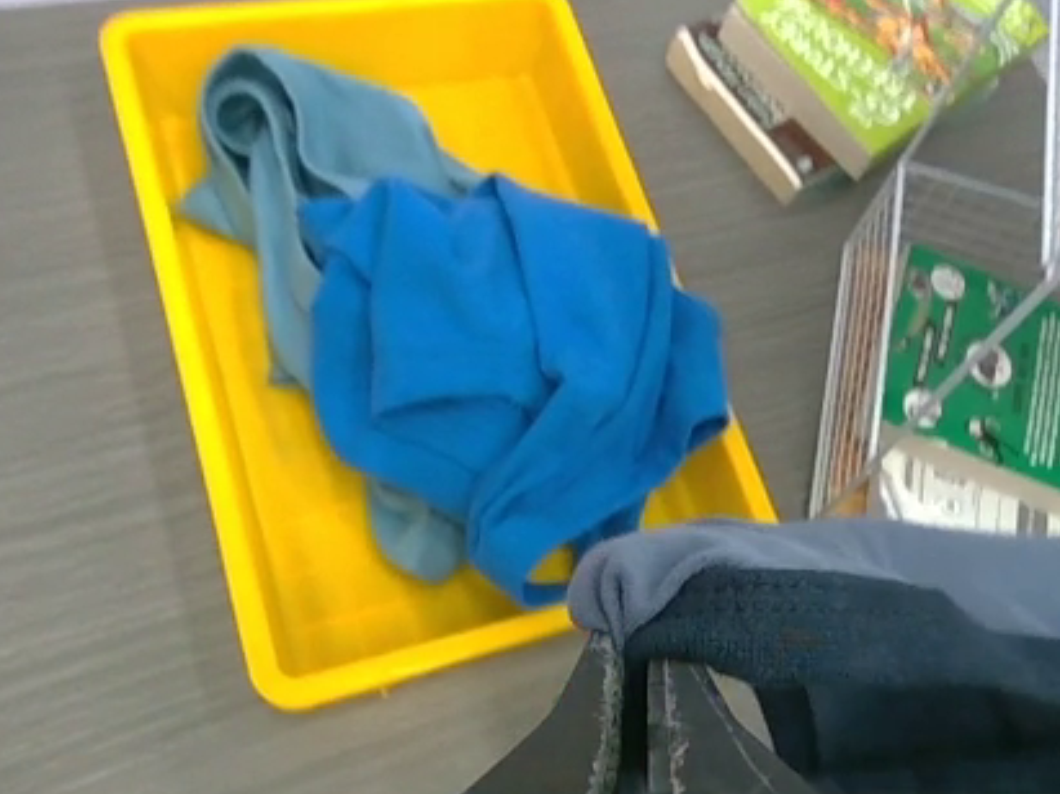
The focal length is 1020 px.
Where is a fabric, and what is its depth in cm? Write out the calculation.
Location: (519, 372)
Edge pixels: (334, 199), (655, 486)
Span in the image = √((655 - 334)² + (486 - 199)²) = 431 px
Physical span ≈ 19.8 cm
Distance = focal length × physical span / span in the image = 1020 × 19.8 / 431 = 46.9 cm
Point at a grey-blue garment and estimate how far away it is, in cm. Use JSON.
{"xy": [295, 130], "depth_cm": 51.2}
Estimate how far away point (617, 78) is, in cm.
64.8
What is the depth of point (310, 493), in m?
0.51
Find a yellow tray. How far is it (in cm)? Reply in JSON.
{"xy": [491, 58], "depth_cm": 60.3}
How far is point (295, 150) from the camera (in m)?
0.51
